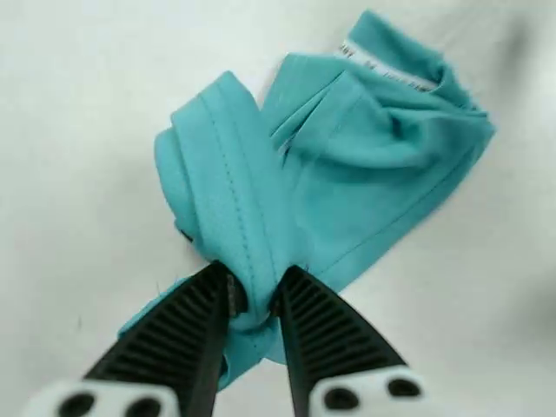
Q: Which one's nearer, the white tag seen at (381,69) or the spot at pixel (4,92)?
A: the white tag seen at (381,69)
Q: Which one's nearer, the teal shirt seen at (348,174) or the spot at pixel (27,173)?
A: the teal shirt seen at (348,174)
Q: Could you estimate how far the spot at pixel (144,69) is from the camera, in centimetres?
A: 26.7 centimetres
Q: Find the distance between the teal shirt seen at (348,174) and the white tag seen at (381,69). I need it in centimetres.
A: 6.6 centimetres
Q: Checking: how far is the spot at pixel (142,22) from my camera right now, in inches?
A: 10.4 inches
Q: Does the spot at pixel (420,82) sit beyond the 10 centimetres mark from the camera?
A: yes
